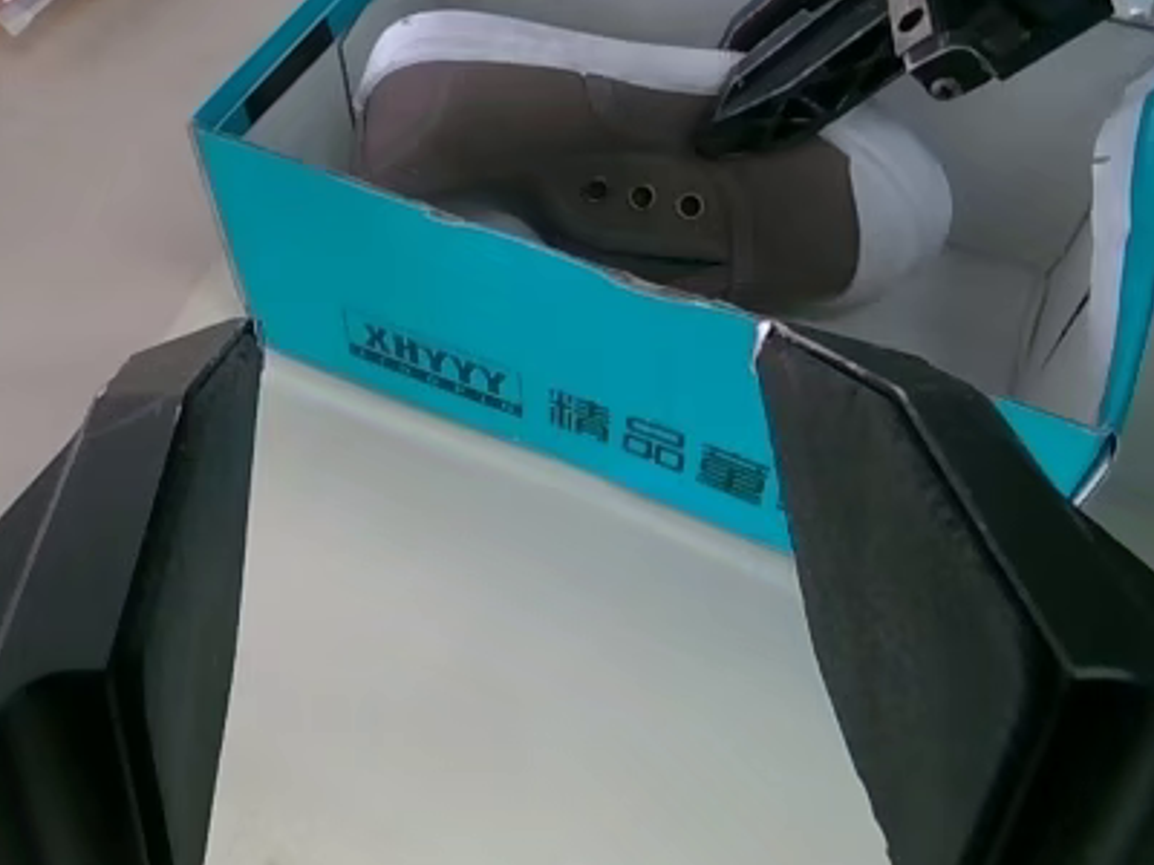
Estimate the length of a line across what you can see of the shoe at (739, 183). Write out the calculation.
Actual size: about 14.1 cm
Opposite edges: (371, 61), (940, 250)
Size in the image = sqrt((940 - 371)^2 + (250 - 61)^2) = 600 px
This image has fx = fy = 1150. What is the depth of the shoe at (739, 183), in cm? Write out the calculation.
Distance = focal length * actual size / size in the image = 1150 * 14.1 / 600 = 27.0 cm
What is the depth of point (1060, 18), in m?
0.22
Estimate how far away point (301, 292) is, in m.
0.28
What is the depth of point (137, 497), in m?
0.07
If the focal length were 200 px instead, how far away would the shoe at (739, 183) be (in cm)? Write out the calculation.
Distance = focal length * actual size / size in the image = 200 * 14.1 / 600 = 4.7 cm
